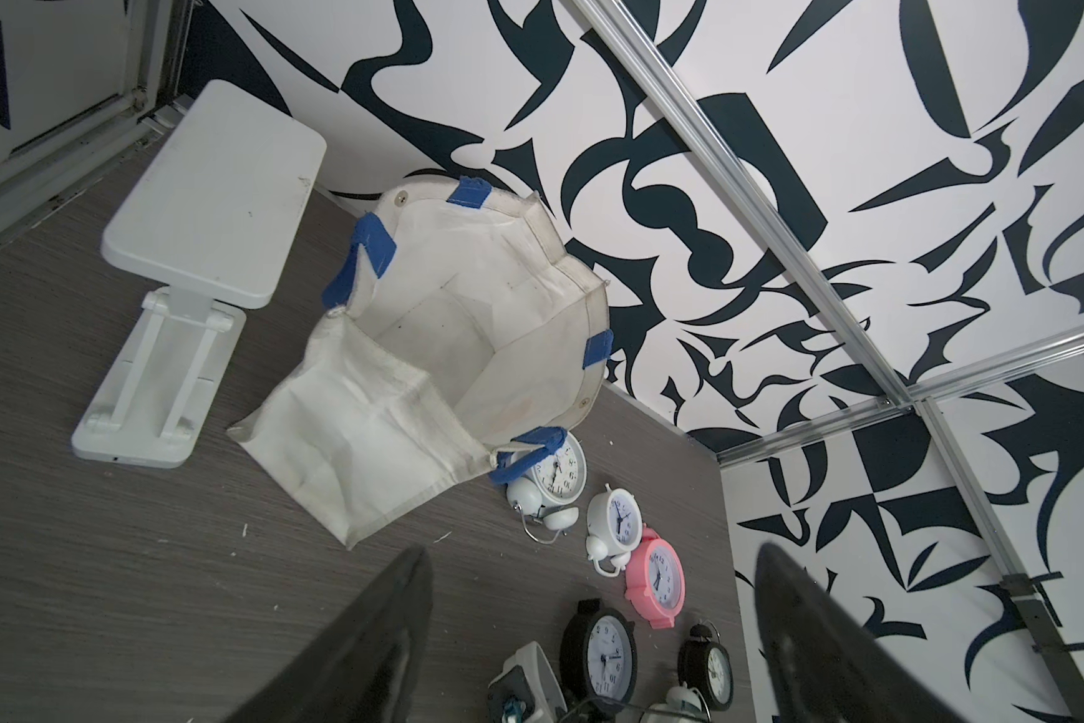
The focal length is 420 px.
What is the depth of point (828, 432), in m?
0.94
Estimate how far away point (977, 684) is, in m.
0.63
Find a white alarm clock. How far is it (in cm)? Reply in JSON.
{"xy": [612, 516], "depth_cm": 65.5}
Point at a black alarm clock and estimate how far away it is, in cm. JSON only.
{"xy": [599, 664], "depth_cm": 51.0}
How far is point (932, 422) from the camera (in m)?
0.79
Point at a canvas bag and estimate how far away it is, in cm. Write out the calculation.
Location: (383, 435)
Opposite edges: (337, 276), (539, 460)
Size in pixels = √((539 - 337)² + (460 - 276)²) = 273 px
Actual size ≈ 20.6 cm
Depth = focal length × actual size / size in pixels = 420 × 20.6 / 273 = 31.7 cm
